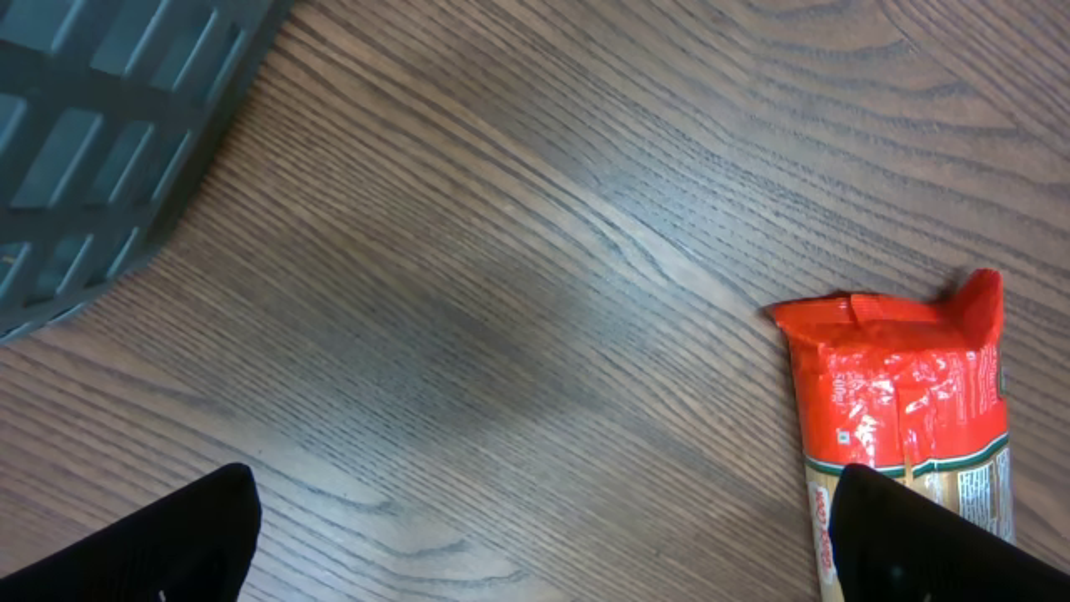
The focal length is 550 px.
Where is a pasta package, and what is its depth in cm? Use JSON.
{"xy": [896, 370], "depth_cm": 22.4}
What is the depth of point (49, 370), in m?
0.23
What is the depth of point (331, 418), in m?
0.23
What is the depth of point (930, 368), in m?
0.22
